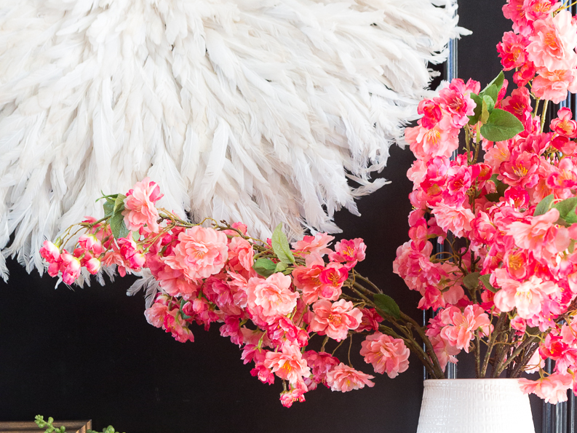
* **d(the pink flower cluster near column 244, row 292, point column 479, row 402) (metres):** 0.30
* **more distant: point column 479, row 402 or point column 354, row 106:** point column 354, row 106
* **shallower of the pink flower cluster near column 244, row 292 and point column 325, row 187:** pink flower cluster near column 244, row 292
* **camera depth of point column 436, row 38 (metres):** 1.37
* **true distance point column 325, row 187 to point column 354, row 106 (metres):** 0.11
